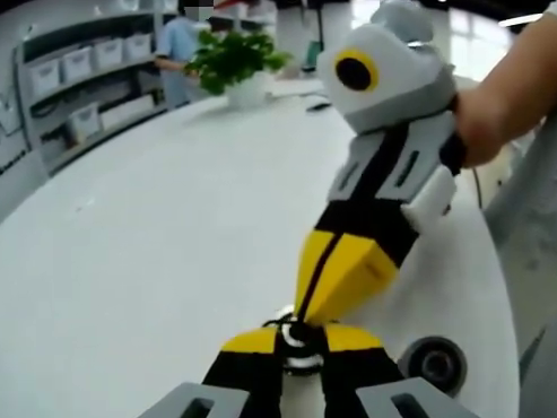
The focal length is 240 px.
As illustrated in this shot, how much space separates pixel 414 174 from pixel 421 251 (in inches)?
4.38

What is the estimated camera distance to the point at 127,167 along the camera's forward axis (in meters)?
0.45

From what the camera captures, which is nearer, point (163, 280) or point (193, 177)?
point (163, 280)

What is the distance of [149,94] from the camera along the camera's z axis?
7.000 feet

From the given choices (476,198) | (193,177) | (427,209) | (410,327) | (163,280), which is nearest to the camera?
(427,209)

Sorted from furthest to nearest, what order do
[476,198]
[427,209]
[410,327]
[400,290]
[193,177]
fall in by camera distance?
[193,177] → [476,198] → [400,290] → [410,327] → [427,209]

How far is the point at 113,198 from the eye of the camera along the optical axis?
33.6 cm

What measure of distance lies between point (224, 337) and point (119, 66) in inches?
91.97

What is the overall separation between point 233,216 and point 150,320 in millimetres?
135

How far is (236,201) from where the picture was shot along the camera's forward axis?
0.27 meters

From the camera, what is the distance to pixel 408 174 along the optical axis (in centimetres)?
10.4

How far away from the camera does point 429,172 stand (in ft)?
0.30

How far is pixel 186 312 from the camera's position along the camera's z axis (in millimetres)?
156

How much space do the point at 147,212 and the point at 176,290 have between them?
15.1cm

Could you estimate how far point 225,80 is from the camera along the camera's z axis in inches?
27.44

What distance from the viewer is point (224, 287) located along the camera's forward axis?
0.17m

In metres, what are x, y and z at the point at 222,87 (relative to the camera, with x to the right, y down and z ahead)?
(-0.195, -0.409, 0.722)

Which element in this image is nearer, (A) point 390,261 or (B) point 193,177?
(A) point 390,261

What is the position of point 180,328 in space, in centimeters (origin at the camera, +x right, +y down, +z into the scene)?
(-7.1, 8.3, 14.5)

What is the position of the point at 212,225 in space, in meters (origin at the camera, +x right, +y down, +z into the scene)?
(-0.068, 0.017, 0.241)

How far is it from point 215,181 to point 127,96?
2.67 metres

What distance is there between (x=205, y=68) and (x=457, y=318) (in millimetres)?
852

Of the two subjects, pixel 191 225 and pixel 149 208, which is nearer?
pixel 191 225
